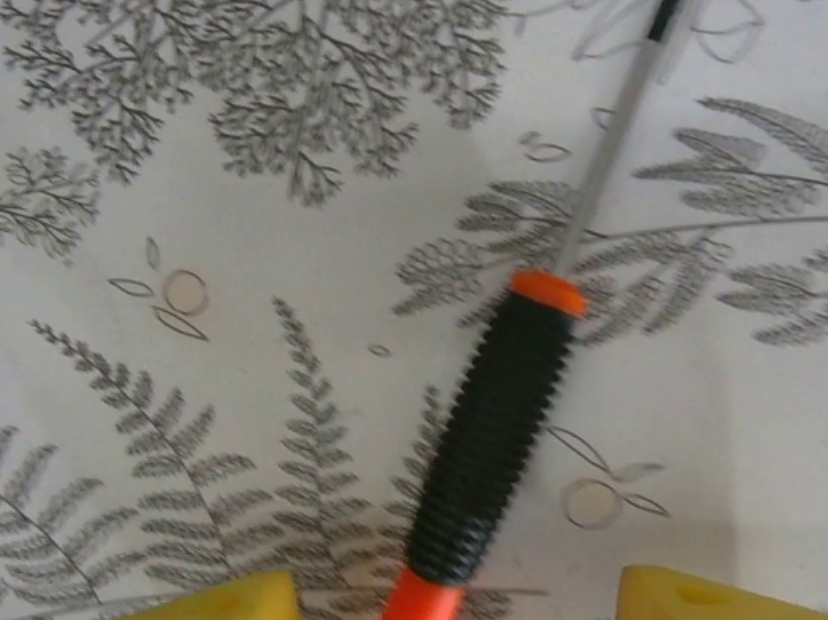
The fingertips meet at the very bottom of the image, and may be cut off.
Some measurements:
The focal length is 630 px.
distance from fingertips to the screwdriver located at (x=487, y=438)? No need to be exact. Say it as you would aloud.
three centimetres
